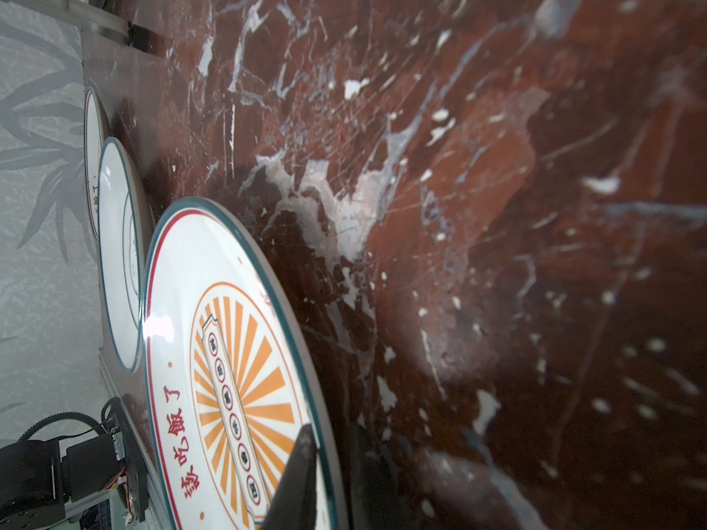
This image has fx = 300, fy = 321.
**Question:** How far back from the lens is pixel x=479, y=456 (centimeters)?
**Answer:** I'd estimate 7.3 cm.

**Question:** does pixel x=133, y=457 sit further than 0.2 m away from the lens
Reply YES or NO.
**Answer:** YES

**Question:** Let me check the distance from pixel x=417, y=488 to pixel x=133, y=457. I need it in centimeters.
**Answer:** I'd say 43.6 cm.

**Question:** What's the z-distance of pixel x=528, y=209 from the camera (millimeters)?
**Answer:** Estimated at 64 mm.

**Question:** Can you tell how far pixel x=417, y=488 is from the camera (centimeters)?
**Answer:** Around 8.5 cm.

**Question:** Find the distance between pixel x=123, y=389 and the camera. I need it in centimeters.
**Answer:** Estimated at 41.5 cm.

